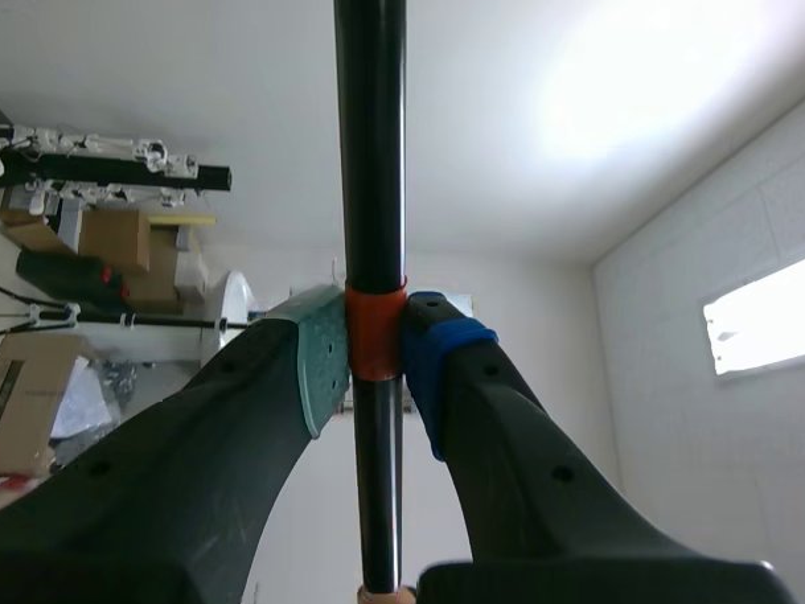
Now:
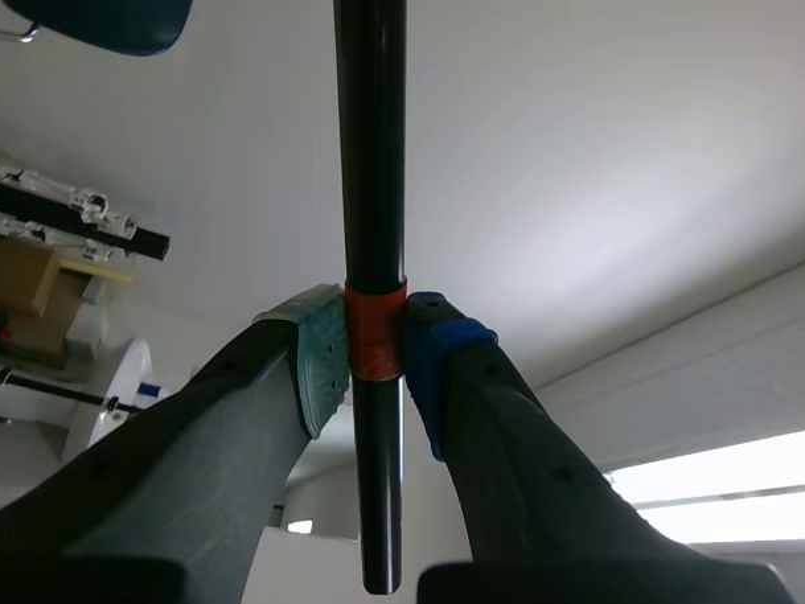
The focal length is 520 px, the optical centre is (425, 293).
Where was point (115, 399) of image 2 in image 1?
[224, 320]
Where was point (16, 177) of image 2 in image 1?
[82, 144]
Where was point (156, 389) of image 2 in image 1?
[263, 313]
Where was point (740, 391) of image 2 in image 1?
out of view
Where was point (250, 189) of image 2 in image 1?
[286, 97]
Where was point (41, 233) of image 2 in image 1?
[122, 193]
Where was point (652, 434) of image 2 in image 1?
[754, 250]
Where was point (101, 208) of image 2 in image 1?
[161, 153]
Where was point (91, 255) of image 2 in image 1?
[169, 203]
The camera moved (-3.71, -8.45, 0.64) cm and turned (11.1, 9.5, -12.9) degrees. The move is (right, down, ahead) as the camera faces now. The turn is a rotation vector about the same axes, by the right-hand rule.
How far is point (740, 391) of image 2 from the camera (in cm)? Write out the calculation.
Match in image 1: out of view, so can't triangulate
Depth by eye ≈ 154.8 cm
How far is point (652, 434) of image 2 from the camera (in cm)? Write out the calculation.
Match in image 1: (754, 250)
Lens distortion: small
Without the rotation = (754, 250) rotated by (-11.1, -9.5, 12.9) degrees = (638, 410)
Disparity in y = 410 − 434 = -24 px
Pixels from centre = 410 − 293 = 117 px
Depth = (focal length × move down − pixels from centre × move ahead) / disparity = (520 × (-8.45) − 117 × 0.64) / (-24) = (-4394 − 74.88) / (-24) = -4468.88 / (-24) = 186.2 cm
